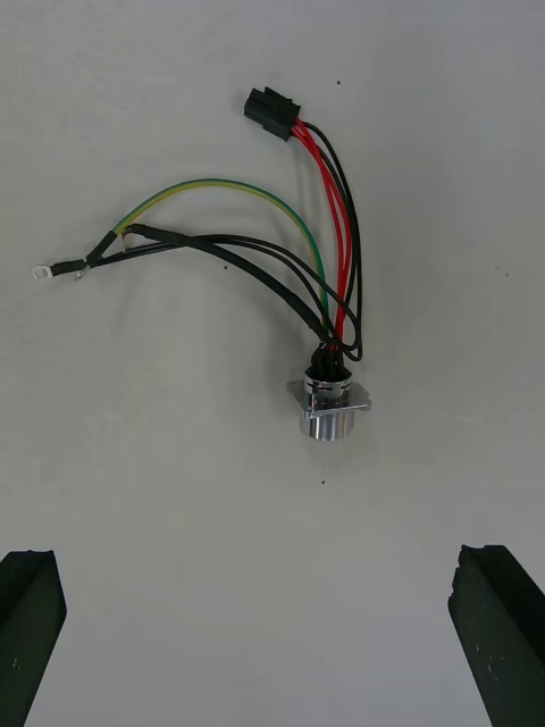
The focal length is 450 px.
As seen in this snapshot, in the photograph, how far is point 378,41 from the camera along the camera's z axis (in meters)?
0.216

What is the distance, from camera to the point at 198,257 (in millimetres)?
214

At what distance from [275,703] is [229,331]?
0.610 ft

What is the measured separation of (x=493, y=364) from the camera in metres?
0.222

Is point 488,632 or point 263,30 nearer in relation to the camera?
point 488,632

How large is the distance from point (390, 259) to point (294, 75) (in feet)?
0.330

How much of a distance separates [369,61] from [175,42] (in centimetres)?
9.4

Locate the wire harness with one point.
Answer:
(329,334)

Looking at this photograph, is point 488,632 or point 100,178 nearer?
point 488,632

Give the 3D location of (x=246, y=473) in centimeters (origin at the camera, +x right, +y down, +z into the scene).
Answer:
(-1.1, 5.4, 21.6)

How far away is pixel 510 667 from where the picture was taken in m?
0.078

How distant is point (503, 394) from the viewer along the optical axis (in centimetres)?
22.3

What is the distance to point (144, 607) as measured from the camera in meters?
0.214

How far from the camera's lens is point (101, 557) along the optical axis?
0.699ft

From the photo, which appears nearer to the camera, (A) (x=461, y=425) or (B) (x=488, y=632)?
(B) (x=488, y=632)

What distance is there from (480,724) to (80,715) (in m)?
0.200

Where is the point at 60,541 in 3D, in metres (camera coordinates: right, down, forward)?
(-0.100, 0.086, 0.212)

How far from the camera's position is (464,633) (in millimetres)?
96
